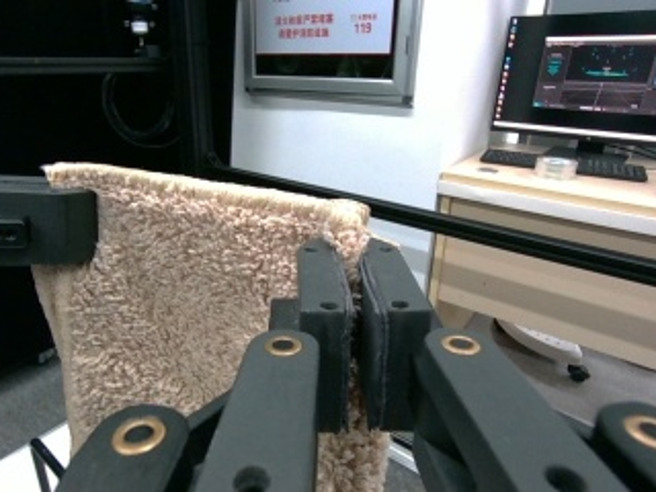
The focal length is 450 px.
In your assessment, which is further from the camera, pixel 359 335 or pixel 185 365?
pixel 185 365

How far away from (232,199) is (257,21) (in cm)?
150.3

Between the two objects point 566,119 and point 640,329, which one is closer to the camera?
point 640,329

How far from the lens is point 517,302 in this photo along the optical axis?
4.213 ft

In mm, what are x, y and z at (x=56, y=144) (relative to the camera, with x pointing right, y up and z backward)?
(-761, 284, -1199)

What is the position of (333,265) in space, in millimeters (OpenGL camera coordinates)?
(1, -4, -97)

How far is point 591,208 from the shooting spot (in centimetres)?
106.0

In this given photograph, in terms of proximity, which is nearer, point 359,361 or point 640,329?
point 359,361

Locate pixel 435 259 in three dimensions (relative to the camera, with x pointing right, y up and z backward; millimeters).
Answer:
(327, -41, -1383)

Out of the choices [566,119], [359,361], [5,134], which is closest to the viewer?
[359,361]

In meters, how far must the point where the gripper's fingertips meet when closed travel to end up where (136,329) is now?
0.081

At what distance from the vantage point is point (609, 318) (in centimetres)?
115.8

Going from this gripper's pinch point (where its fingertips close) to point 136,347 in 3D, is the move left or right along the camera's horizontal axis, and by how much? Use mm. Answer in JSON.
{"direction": "left", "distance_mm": 70}

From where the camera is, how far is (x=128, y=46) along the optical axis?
4.259 ft

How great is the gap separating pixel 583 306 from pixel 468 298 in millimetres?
301

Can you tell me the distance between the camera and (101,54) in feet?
4.109

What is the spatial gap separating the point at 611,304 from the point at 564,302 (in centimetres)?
10.5

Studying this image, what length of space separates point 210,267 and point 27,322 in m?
1.643

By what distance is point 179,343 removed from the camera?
0.149 m

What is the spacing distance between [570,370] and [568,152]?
723mm

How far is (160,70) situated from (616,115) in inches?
52.54

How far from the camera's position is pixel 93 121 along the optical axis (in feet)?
4.157

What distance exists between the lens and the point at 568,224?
3.622ft

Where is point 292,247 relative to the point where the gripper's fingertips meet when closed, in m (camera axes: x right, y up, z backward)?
(-0.013, 0.008, -0.014)

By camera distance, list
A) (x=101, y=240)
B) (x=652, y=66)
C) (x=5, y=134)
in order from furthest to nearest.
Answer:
(x=652, y=66) → (x=5, y=134) → (x=101, y=240)

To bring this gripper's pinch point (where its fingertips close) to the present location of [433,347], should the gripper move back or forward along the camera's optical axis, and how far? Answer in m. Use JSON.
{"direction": "back", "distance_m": 0.041}

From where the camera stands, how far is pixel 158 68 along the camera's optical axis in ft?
4.181
